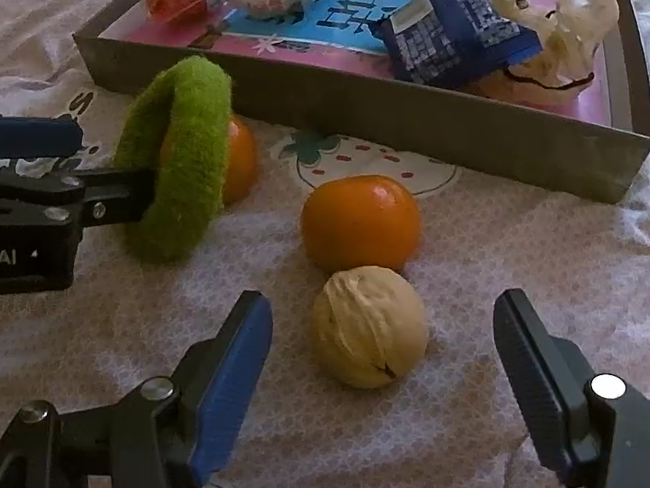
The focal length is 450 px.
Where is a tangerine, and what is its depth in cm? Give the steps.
Pixel: (359, 224)
Edge pixels: (300, 225), (420, 221)
Size in the image = sqrt((420 - 300)**2 + (225 - 221)**2) = 120 px
Physical size ~ 3.8 cm
Distance = focal length * physical size / size in the image = 450 * 3.8 / 120 = 14.2 cm
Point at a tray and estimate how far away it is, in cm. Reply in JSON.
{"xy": [464, 129], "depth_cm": 17.1}
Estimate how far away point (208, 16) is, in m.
0.263
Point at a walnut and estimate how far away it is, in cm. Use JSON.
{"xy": [369, 327], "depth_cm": 11.2}
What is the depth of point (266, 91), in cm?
18.8
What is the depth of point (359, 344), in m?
0.112
